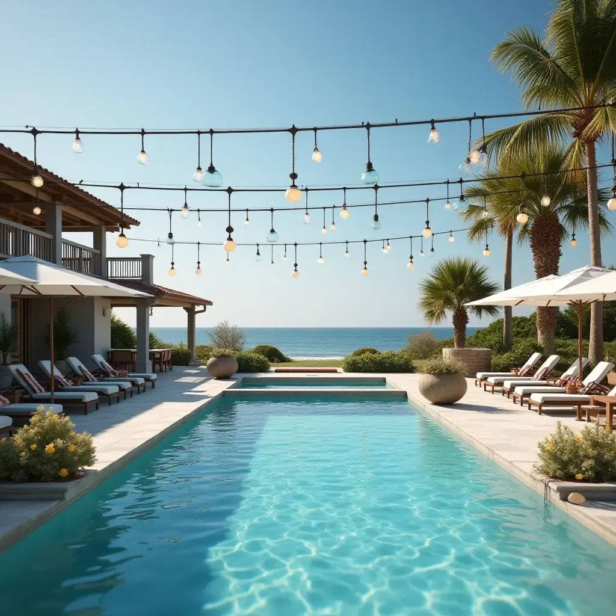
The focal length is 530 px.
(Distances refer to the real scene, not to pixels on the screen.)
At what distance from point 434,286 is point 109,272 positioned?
12835 millimetres

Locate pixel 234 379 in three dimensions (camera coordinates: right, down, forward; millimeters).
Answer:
(-2465, 2404, 17797)

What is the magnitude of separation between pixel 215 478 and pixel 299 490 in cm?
121

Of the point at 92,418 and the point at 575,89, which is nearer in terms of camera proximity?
the point at 92,418

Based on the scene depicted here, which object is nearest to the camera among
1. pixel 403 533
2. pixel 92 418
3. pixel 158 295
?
pixel 403 533

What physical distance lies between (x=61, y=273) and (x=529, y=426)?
9.12m

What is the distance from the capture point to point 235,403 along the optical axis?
13906 millimetres

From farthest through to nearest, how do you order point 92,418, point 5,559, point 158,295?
point 158,295 > point 92,418 > point 5,559

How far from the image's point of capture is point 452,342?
1109 inches

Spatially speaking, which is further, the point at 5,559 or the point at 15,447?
the point at 15,447

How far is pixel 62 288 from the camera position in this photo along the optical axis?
1041cm

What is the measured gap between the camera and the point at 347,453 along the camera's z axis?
27.5 ft

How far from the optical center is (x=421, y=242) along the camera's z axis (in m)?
17.8

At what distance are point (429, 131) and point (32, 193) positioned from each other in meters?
12.6

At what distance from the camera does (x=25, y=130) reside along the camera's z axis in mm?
7227

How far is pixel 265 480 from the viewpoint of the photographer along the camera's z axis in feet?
23.0

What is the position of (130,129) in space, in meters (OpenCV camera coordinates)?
(-2.54, -2.56, 7.62)

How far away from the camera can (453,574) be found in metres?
4.48

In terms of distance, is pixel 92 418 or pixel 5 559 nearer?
pixel 5 559

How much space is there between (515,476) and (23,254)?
13501 millimetres

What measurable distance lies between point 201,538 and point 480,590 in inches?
102

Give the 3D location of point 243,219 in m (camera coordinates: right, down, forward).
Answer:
(-1.54, -2.11, 12.65)

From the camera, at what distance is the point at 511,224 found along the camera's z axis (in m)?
19.5
